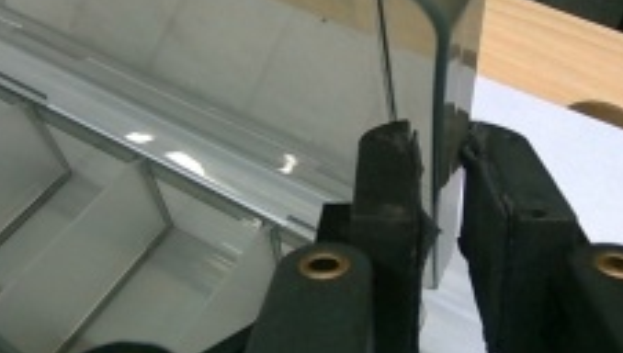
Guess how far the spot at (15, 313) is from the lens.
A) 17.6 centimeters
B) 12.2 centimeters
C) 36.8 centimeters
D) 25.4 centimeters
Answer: A
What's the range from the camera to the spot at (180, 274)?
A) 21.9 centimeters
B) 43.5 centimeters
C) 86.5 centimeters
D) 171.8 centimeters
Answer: A
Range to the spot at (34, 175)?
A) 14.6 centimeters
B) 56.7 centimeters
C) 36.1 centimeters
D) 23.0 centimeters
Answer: D
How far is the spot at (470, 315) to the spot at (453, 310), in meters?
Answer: 0.006 meters
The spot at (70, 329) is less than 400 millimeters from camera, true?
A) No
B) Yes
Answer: B
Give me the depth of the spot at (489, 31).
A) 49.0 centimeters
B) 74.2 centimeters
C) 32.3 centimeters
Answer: C
